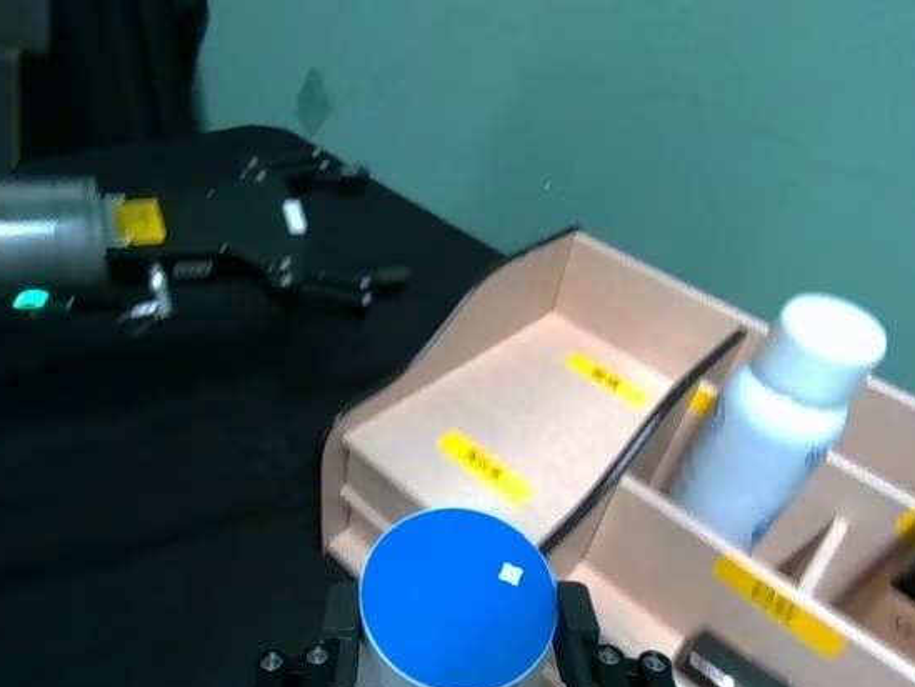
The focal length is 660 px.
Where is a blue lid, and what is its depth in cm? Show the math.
Location: (459, 592)
Edges: (360, 601), (554, 601)
Span in pixels = 554 − 360 = 194 px
Actual span ≈ 4.5 cm
Distance = focal length × actual span / span in pixels = 660 × 4.5 / 194 = 15.3 cm
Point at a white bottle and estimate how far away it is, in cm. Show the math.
Location: (774, 424)
Edges: (701, 521), (859, 308)
Span in pixels = √((859 − 701)² + (521 − 308)²) = 265 px
Actual span ≈ 10.0 cm
Distance = focal length × actual span / span in pixels = 660 × 10.0 / 265 = 24.9 cm
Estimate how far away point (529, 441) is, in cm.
31.9
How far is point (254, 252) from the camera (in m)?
0.33
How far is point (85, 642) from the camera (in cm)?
30.1
